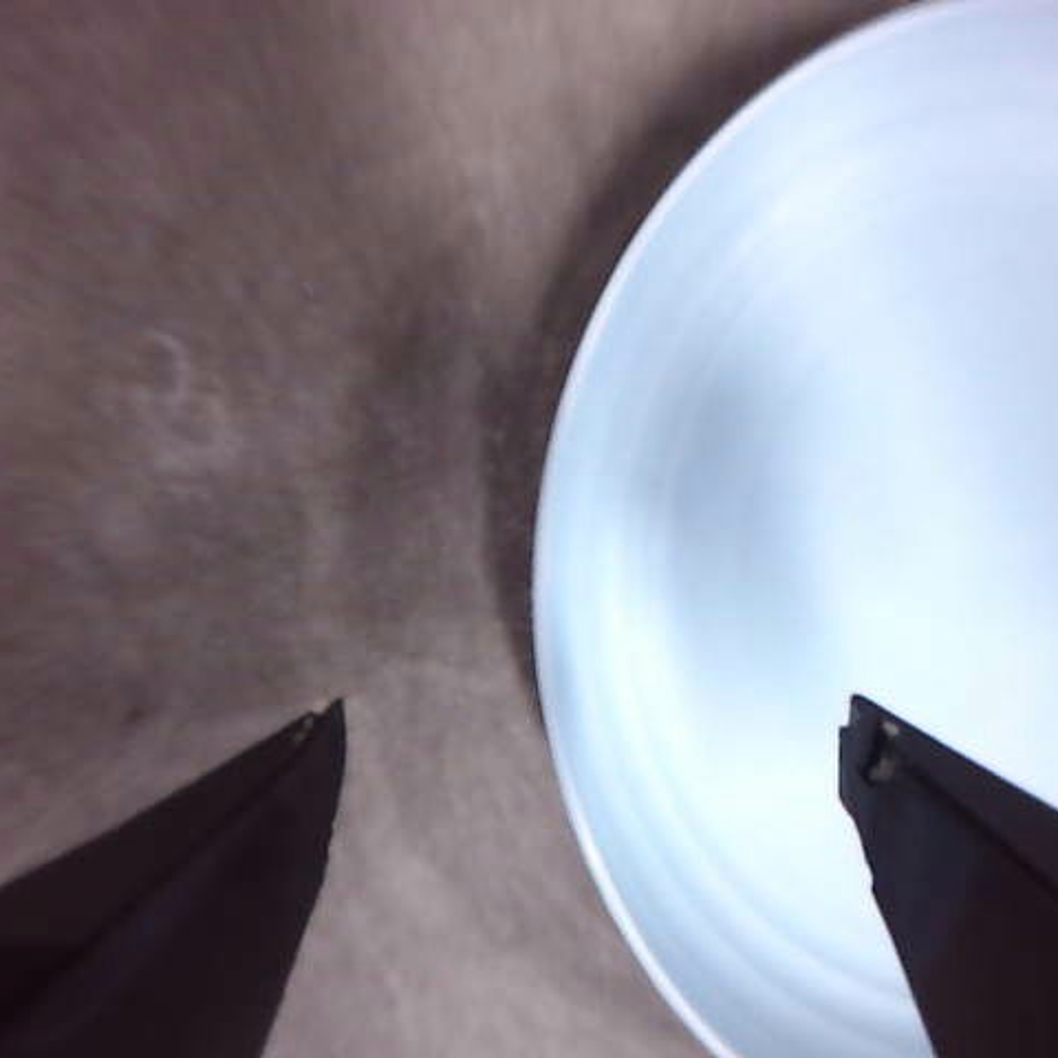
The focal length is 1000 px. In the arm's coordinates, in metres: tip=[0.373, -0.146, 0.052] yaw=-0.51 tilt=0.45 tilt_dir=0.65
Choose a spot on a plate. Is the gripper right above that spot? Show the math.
Plate: pixel (918, 435)
Where the gripper would land: (569, 713)
Error right in the picture ≈ 0.067 m
Error up in the picture ≈ 0.046 m
Picture right, in the arm's axes = (cos(yaw), sin(yaw)) = (cos(-0.51), sin(-0.51)) = (0.873, -0.488)
Picture up, in the arm's axes = (-sin(yaw), cos(yaw)) = (0.488, 0.873)
Move = error right × picture right + error up × picture up = 0.067 × (0.873, -0.488) + 0.046 × (0.488, 0.873) = (0.081, 0.007) m
New position = tip + move = (0.373, -0.146) + (0.081, 0.007) = (0.454, -0.139) m
Length of the move = √(0.081² + 0.007²) = 0.081 m
Lined up (within 0.02 m)? 0.081 ≥ 0.02, so no
